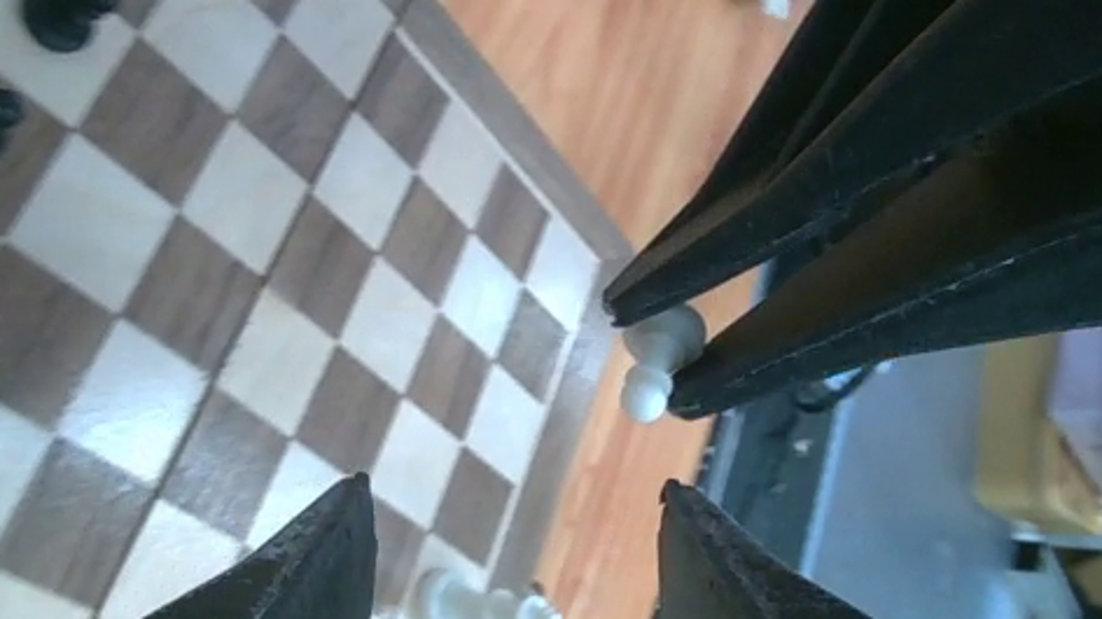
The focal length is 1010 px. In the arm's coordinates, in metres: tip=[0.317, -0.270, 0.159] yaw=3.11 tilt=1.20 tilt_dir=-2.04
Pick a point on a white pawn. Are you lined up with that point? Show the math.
White pawn: at (668, 337)
Spot straight below the gripper: (116, 491)
Gap right in the image: about 0.040 m
Gap up in the image: about 0.029 m
Image right, in the arm's axes = (cos(yaw), sin(yaw)) = (cos(3.11), sin(3.11)) = (-1.000, 0.032)
Image up, in the arm's axes = (-sin(yaw), cos(yaw)) = (-0.032, -1.000)
Move = gap right * image right + gap up * image up = 0.040 * (-1.000, 0.032) + 0.029 * (-0.032, -1.000) = (-0.041, -0.028) m
Target = tip + move = (0.317, -0.270) + (-0.041, -0.028) = (0.276, -0.298) m
Distance to move = sqrt((-0.041)^2 + (-0.028)^2) = 0.050 m
Lined up (within 0.02 m)? 0.050 >= 0.02, so no
